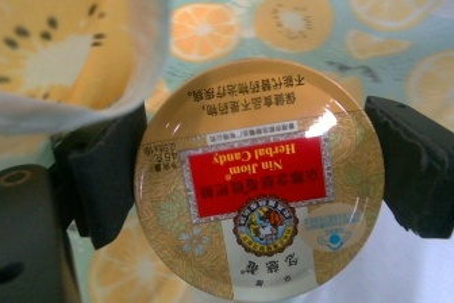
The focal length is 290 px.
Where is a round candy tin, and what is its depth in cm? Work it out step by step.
Position in the image: (260, 181)
Edges: (135, 180), (383, 180)
Apparent span = 383 - 135 = 248 px
True span ≈ 6.8 cm
Depth = focal length × true span / apparent span = 290 × 6.8 / 248 = 8.0 cm
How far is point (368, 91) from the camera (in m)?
0.154
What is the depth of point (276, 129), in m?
0.079
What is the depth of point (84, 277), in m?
0.126
